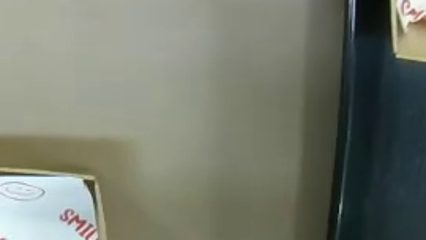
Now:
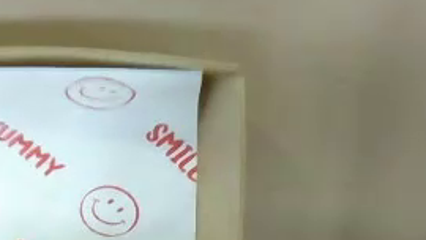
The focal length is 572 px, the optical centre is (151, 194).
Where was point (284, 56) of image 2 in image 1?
[151, 158]
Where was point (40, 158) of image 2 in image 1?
out of view
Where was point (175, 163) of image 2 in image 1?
[83, 236]
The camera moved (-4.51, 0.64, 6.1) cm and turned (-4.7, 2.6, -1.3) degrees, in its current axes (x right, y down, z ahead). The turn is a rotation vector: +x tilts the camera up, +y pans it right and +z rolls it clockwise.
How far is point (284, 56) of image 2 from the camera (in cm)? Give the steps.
In image 1: (151, 158)
Lens distortion: too large to triangulate
Depth ≈ 14.9 cm
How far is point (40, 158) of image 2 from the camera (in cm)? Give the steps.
In image 1: out of view, so can't triangulate
Depth ≈ 16.5 cm
